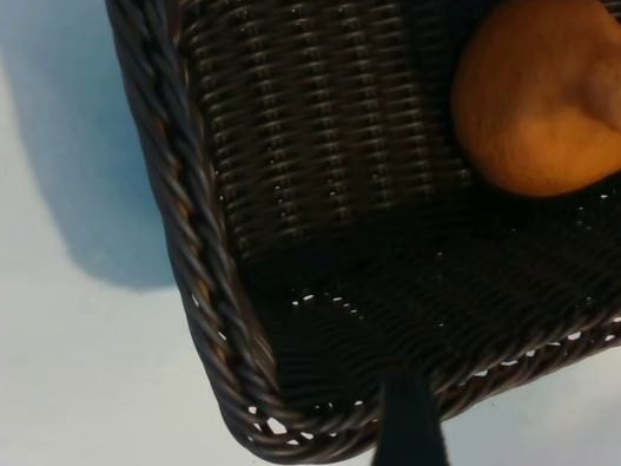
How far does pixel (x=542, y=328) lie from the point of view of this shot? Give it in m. approximately 0.240 m
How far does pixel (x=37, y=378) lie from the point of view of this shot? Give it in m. approximately 0.268 m
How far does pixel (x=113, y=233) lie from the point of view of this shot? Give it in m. approximately 0.266 m
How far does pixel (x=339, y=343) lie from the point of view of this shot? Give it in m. approximately 0.248 m
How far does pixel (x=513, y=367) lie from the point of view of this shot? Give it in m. approximately 0.237 m
